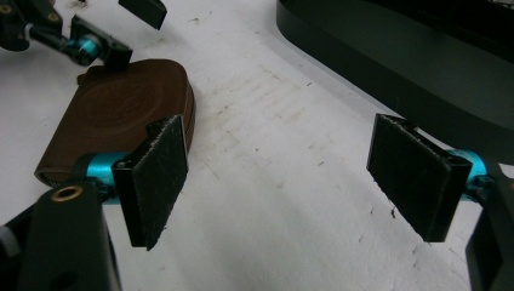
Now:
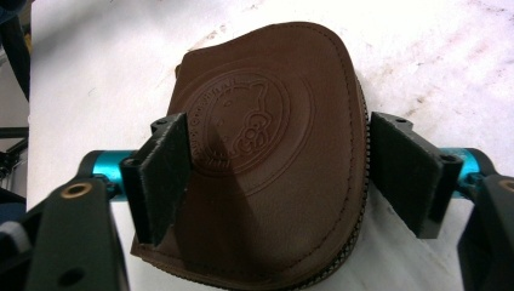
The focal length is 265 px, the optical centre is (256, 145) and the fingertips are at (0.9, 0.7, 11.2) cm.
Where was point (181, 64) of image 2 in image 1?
[84, 74]
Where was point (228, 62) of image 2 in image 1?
[119, 75]
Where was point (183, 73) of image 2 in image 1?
[86, 79]
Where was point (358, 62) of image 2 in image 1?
[201, 86]
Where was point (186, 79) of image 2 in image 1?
[88, 83]
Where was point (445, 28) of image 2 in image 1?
[246, 76]
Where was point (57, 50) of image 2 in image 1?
out of view
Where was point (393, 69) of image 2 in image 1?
[217, 92]
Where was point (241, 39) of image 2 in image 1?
[130, 62]
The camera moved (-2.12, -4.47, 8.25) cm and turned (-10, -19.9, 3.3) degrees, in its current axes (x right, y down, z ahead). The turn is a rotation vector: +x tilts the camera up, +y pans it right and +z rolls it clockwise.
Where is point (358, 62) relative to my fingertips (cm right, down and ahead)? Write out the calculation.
In image 1: (201, 86)
Lens distortion: small
Without the rotation = (201, 86) rotated by (10, 19.9, -3.3) degrees = (289, 37)
Disparity in x = 289 - 358 = -69 px
Pixels from centre = 289 - 256 = 33 px
Depth = (focal length * move right - pixels from centre * move ahead) / disparity = (265 * (-2.12) - 33 * 8.25) / (-69) = (-561.8 - 272.25) / (-69) = -834.05 / (-69) = 12.1 cm
Right of the camera = (x - centre x) * depth / focal length = (358 - 256) * 12.1 / 265 = 4.7 cm
Down from the camera = (y - centre y) * depth / focal length = (62 - 145) * 12.1 / 265 = -3.8 cm
Offset = (right, down, depth) - fingertips = (4.7, -3.8, 12.1) - (0.9, 0.7, 11.2) = (3.8, -4.5, 0.9) cm
Would the fingertips close on that exact spot? no
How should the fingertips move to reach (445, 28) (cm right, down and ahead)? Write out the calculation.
In image 1: (246, 76)
Lens distortion: small
Without the rotation = (246, 76) rotated by (10, 19.9, -3.3) degrees = (337, 16)
Disparity in x = 337 - 445 = -108 px
Pixels from centre = 337 - 256 = 81 px
Depth = (focal length * move right - pixels from centre * move ahead) / disparity = (265 * (-2.12) - 81 * 8.25) / (-108) = (-561.8 - 668.25) / (-108) = -1230.05 / (-108) = 11.4 cm
Right of the camera = (x - centre x) * depth / focal length = (445 - 256) * 11.4 / 265 = 8.1 cm
Down from the camera = (y - centre y) * depth / focal length = (28 - 145) * 11.4 / 265 = -5.0 cm
Offset = (right, down, depth) - fingertips = (8.1, -5.0, 11.4) - (0.9, 0.7, 11.2) = (7.2, -5.7, 0.2) cm
Would the fingertips close on that exact spot? no
